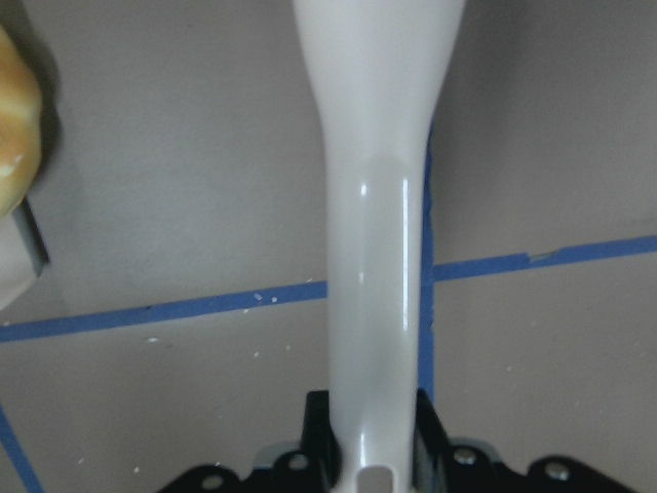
**Question:** What's the distance from my viewpoint to the point at (161, 28)? Write numbers in words.
**Answer:** eight inches

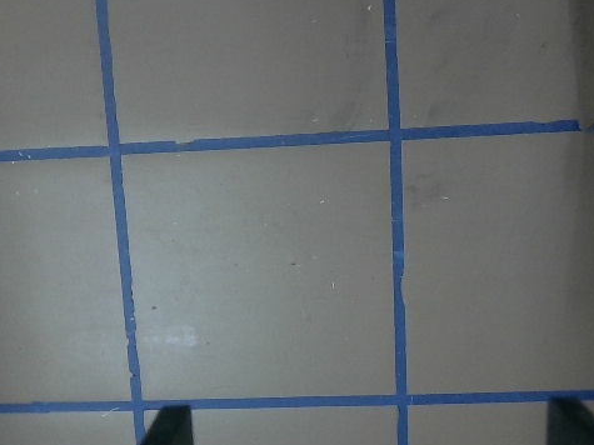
**Question:** What's the distance from my viewpoint to the point at (503, 219)? Write numbers in words.
**Answer:** nineteen inches

